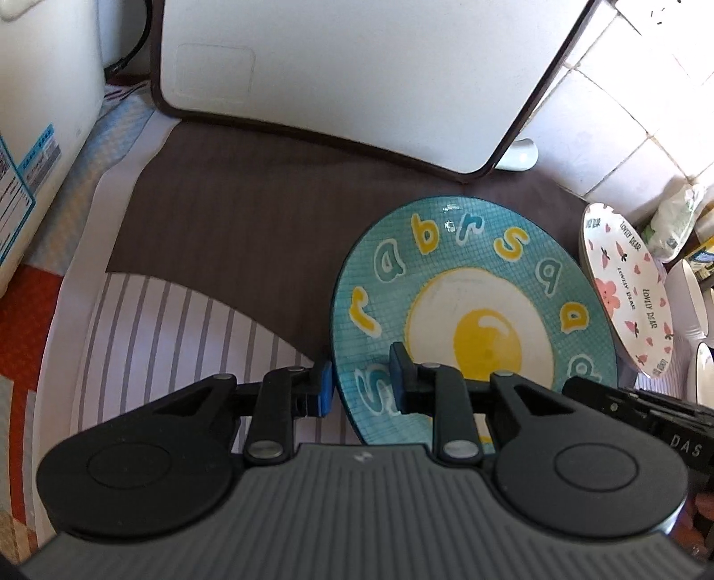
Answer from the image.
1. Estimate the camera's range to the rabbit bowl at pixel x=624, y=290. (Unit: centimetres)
28.3 centimetres
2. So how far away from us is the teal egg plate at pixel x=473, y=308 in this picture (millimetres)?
192 millimetres
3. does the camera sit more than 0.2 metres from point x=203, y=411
no
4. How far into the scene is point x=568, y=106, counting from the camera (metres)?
0.246 metres
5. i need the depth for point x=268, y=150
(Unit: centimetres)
21.4 centimetres
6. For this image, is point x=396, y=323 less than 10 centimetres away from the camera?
no
